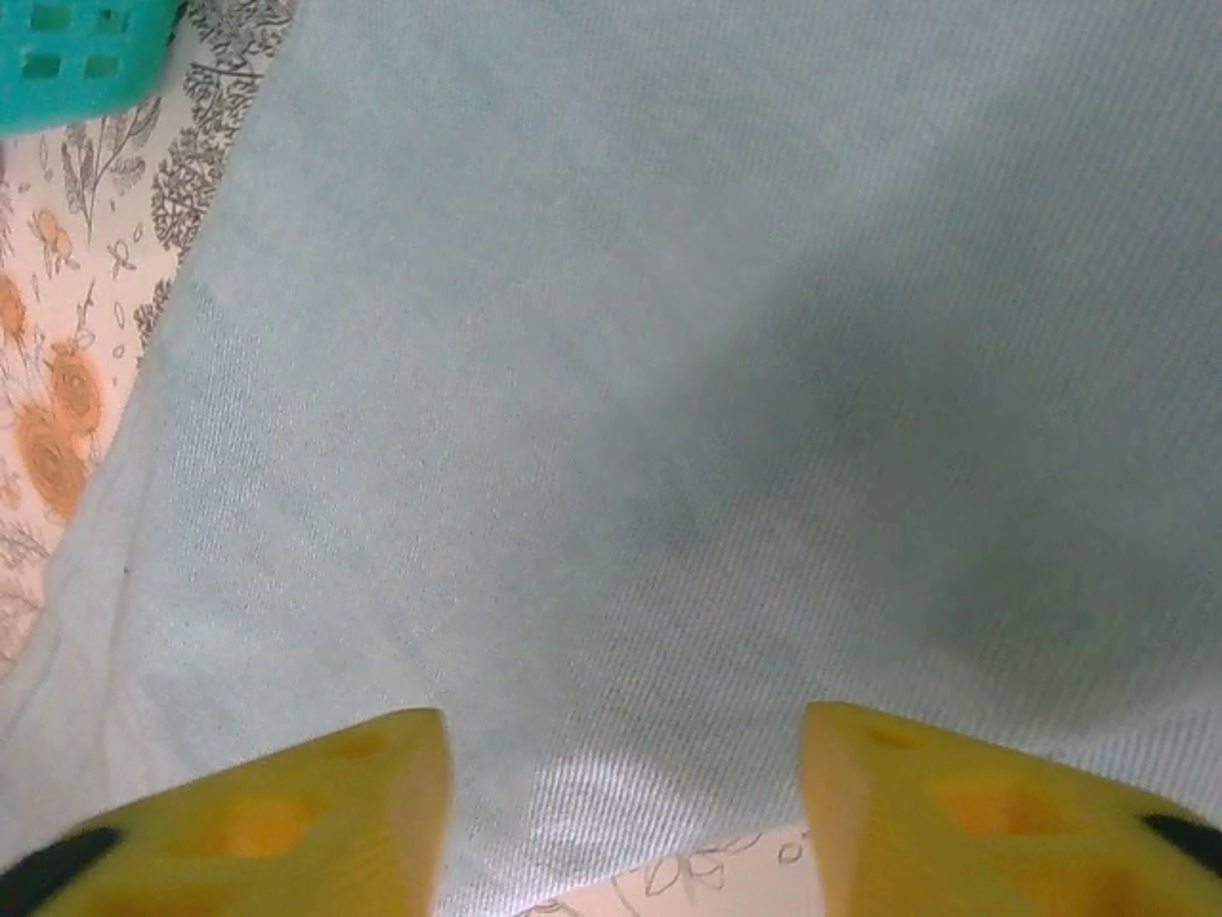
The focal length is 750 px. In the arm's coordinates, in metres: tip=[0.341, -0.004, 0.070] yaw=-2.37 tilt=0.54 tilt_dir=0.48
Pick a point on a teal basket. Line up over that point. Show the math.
Teal basket: at (79, 58)
Going straight down, the gripper lands at: (773, 568)
Gap right in the image ≈ -0.148 m
Gap up in the image ≈ 0.099 m
Image right, in the arm's axes = (cos(yaw), sin(yaw)) = (cos(-2.37), sin(-2.37)) = (-0.717, -0.697)
Image up, in the arm's axes = (-sin(yaw), cos(yaw)) = (0.697, -0.717)
Move = gap right · image right + gap up · image up = -0.148 · (-0.717, -0.697) + 0.099 · (0.697, -0.717) = (0.175, 0.032) m
Goal = tip + move = (0.341, -0.004) + (0.175, 0.032) = (0.516, 0.028) m
Length of the move = √(0.175² + 0.032²) = 0.178 m
Lined up before the move (within 0.02 m)? 0.178 ≥ 0.02, so no
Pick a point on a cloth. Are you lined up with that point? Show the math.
Cloth: at (642, 377)
Going straight down, the gripper lands at: (773, 568)
Gap right in the image ≈ -0.027 m
Gap up in the image ≈ 0.035 m
Image right, in the arm's axes = (cos(yaw), sin(yaw)) = (cos(-2.37), sin(-2.37)) = (-0.717, -0.697)
Image up, in the arm's axes = (-sin(yaw), cos(yaw)) = (0.697, -0.717)
Move = gap right · image right + gap up · image up = -0.027 · (-0.717, -0.697) + 0.035 · (0.697, -0.717) = (0.044, -0.006) m
Goal = tip + move = (0.341, -0.004) + (0.044, -0.006) = (0.385, -0.010) m
Length of the move = √(0.044² + (-0.006)²) = 0.044 m
Lined up (within 0.02 m)? 0.044 ≥ 0.02, so no
